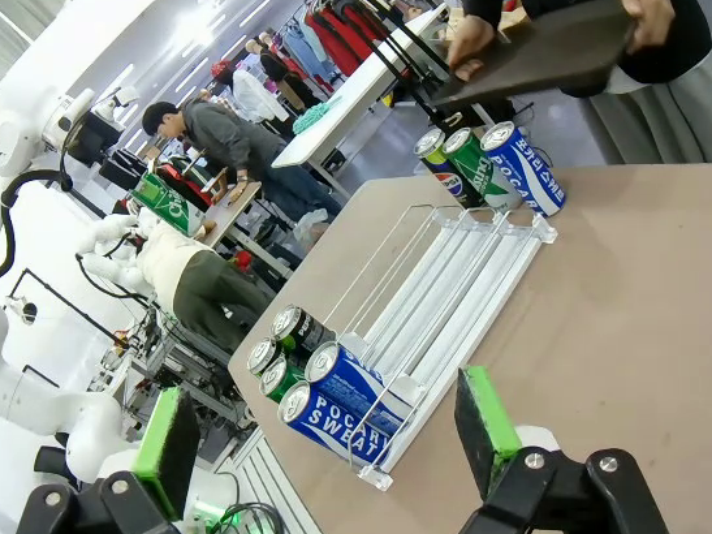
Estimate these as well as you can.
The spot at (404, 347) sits 64.0 cm from the camera.
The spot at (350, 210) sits 115.8 cm from the camera.
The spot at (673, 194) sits 44.4 cm from the camera.
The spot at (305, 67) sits 407.5 cm from the camera.
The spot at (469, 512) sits 40.5 cm from the camera.
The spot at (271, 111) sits 421.0 cm from the camera.
